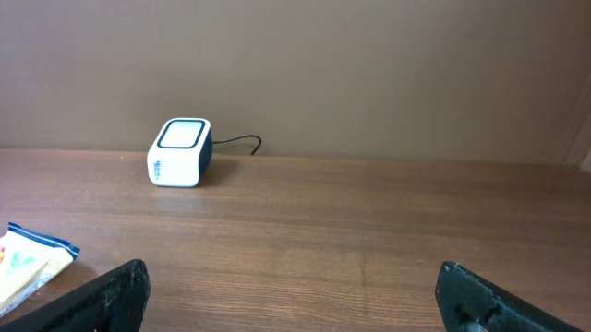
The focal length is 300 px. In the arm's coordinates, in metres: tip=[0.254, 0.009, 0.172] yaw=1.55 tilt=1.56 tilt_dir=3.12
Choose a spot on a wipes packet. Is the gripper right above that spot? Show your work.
Wipes packet: at (38, 254)
Going straight down, the gripper lands: below the image
Error right in the image ≈ -0.268 m
Error up in the image ≈ 0.169 m
Image right, in the arm's axes = (cos(yaw), sin(yaw)) = (cos(1.55), sin(1.55)) = (0.021, 1.000)
Image up, in the arm's axes = (-sin(yaw), cos(yaw)) = (-1.000, 0.021)
Move = error right * image right + error up * image up = -0.268 * (0.021, 1.000) + 0.169 * (-1.000, 0.021) = (-0.175, -0.264) m
Target = tip + move = (0.254, 0.009) + (-0.175, -0.264) = (0.079, -0.255) m
Distance to move = sqrt((-0.175)^2 + (-0.264)^2) = 0.317 m
Lined up (within 0.02 m)? 0.317 >= 0.02, so no
